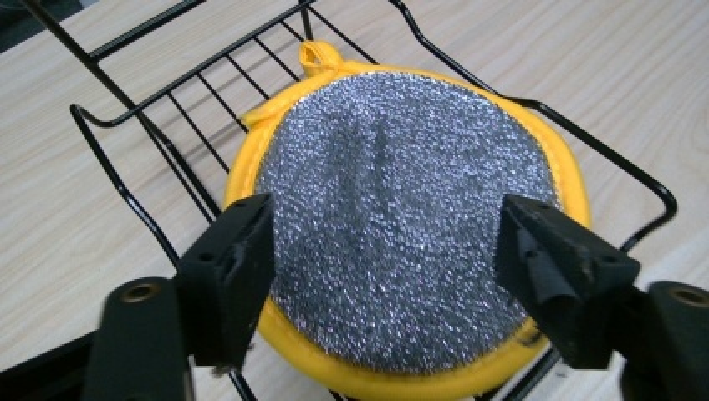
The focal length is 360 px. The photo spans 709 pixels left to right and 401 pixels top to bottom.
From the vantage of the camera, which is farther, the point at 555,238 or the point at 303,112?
the point at 303,112

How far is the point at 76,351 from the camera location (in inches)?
2.34

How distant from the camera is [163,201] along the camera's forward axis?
0.193 meters

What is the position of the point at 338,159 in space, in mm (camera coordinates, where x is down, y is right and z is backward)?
(-14, -5, -123)

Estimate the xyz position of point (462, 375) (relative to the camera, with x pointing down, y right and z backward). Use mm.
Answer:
(51, 32, -106)

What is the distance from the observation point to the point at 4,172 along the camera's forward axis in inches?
8.19

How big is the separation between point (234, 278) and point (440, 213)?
0.068 m

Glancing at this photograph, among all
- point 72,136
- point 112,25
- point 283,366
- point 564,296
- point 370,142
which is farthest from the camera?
point 112,25

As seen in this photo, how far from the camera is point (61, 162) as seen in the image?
0.683ft

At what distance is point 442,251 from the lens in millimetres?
111

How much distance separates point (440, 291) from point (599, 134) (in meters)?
0.146

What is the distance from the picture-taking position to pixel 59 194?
0.200 m

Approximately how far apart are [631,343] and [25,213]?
0.868 ft

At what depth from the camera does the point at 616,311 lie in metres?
0.065

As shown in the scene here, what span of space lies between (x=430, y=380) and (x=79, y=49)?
0.591ft

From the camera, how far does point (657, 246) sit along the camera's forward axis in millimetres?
166

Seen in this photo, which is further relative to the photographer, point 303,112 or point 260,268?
point 303,112

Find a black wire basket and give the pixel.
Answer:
(208,67)
